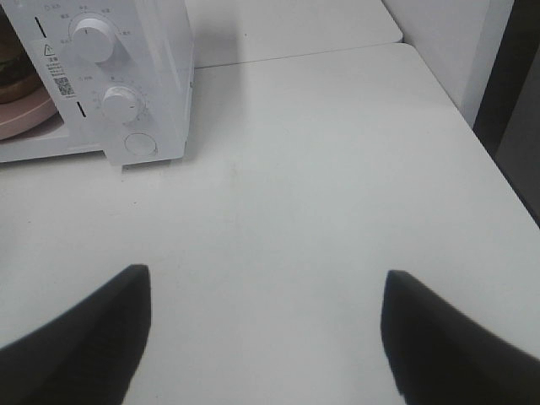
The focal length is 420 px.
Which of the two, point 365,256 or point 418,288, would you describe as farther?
point 365,256

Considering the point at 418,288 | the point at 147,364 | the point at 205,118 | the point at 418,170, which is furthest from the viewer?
the point at 205,118

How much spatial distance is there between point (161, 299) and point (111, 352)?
0.337m

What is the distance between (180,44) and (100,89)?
0.566ft

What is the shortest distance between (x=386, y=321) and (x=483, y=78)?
509mm

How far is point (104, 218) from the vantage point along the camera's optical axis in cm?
48.8

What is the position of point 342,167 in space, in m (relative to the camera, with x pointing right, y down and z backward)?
(0.087, -0.024, -0.509)

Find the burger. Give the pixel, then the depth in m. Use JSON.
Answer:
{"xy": [9, 62], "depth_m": 0.552}

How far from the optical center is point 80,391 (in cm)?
7.3

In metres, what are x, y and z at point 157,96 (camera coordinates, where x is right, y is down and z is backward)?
(-0.122, -0.097, -0.454)

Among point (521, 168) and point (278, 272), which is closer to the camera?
point (278, 272)

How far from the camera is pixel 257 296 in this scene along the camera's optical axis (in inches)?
15.83

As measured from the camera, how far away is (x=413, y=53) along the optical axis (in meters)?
0.666

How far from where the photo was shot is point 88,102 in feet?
1.475

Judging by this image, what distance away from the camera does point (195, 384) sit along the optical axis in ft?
1.156

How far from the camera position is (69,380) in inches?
2.69

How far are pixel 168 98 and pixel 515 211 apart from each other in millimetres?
386

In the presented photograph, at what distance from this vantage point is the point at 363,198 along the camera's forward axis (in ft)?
1.553
